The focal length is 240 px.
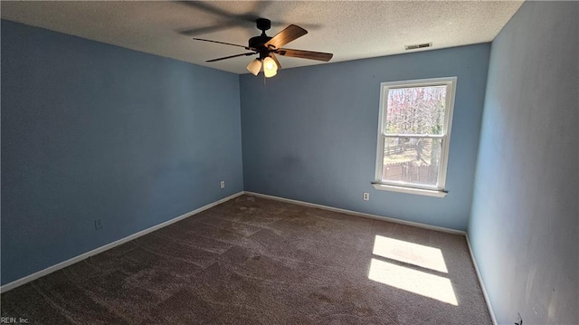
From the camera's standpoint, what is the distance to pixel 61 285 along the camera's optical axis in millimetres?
2293

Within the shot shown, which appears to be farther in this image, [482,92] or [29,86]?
[482,92]

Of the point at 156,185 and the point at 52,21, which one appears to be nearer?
the point at 52,21

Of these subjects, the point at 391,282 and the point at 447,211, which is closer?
the point at 391,282

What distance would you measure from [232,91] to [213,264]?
10.3 feet

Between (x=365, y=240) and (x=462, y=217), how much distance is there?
1355 mm

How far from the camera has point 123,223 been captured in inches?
122

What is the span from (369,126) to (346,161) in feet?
2.13

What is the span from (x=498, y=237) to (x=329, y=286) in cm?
145

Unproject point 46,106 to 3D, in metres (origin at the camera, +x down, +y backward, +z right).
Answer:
(-0.55, -2.36, -2.37)

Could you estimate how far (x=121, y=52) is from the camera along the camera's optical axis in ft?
9.53

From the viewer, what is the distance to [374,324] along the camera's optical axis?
1.83 metres

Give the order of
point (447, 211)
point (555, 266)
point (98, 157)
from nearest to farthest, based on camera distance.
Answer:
point (555, 266)
point (98, 157)
point (447, 211)

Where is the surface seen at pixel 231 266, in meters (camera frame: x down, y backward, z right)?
(1.12, -2.58, -0.63)

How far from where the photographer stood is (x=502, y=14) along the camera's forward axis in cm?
199

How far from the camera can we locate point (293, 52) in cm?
222

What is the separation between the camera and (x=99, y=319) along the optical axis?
6.27ft

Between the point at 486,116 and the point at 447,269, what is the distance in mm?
1719

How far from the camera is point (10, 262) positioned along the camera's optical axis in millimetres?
2234

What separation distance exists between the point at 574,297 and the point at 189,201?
162 inches

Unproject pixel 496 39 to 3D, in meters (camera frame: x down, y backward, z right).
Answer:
(-1.29, -2.52, 2.16)

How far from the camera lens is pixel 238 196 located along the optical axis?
15.9 feet

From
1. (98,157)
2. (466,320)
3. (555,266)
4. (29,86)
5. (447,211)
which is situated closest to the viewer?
(555,266)
